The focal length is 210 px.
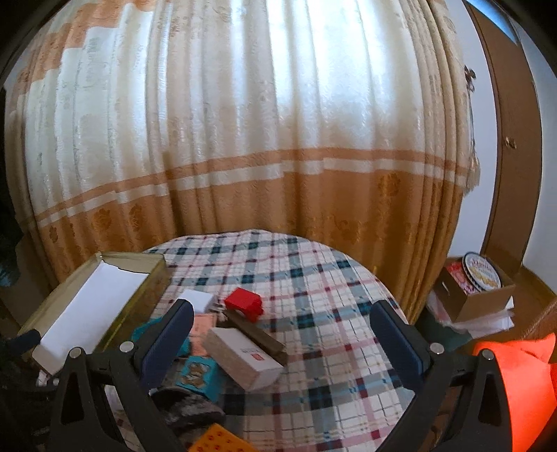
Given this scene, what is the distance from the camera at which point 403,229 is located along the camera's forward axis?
1.952 ft

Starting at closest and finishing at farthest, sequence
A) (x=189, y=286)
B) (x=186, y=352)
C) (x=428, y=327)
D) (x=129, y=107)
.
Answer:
(x=186, y=352), (x=189, y=286), (x=129, y=107), (x=428, y=327)

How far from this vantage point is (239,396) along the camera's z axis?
167mm

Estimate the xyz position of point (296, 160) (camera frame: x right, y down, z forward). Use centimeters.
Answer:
(3.9, -20.0, 51.6)

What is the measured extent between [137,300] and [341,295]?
0.286m

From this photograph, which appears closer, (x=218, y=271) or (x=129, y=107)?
(x=218, y=271)

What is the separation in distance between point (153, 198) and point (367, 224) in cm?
68.2

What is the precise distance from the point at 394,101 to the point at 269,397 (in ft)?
2.423

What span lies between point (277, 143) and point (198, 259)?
0.303 m

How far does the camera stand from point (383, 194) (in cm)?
62.2

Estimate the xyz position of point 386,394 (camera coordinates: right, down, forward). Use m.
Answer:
(0.099, 0.145, 0.143)

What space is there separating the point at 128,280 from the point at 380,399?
43.6 centimetres

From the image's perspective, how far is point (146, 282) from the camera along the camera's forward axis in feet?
0.878

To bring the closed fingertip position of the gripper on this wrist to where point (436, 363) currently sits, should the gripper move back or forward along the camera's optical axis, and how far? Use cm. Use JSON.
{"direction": "back", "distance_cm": 7.8}

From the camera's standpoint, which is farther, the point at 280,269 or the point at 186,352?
the point at 280,269

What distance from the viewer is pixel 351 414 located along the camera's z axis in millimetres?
134

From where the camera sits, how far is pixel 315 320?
0.255m

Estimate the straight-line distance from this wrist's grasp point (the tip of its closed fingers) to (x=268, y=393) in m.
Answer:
0.121

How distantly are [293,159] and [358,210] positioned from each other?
24.5 cm

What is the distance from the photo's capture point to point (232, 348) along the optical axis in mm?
179

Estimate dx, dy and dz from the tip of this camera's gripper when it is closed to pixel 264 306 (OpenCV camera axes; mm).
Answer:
(-24, 57, 161)

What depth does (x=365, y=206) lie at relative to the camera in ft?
1.952

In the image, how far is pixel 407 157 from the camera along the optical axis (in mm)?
506

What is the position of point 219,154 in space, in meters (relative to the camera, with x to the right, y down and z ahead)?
(-0.148, -0.206, 0.470)

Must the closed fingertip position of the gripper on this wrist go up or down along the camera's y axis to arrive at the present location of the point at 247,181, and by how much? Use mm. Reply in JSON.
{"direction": "up", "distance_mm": 179}

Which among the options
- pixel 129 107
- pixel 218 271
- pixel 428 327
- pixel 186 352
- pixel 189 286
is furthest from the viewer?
pixel 428 327

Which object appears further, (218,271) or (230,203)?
(230,203)
